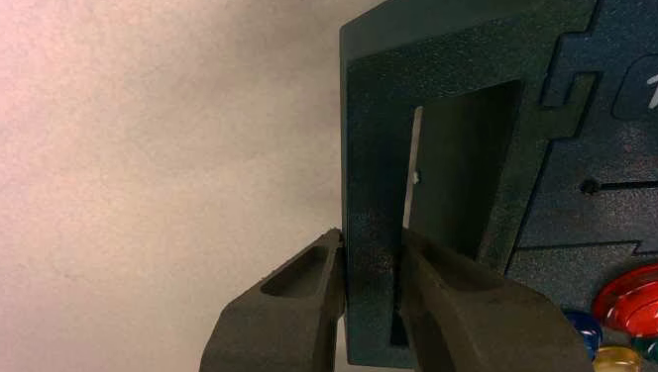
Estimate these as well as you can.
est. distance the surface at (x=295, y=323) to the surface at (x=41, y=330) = 282 mm
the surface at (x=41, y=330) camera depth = 283 mm
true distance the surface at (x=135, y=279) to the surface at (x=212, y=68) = 147 mm
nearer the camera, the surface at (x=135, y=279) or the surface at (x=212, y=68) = the surface at (x=212, y=68)
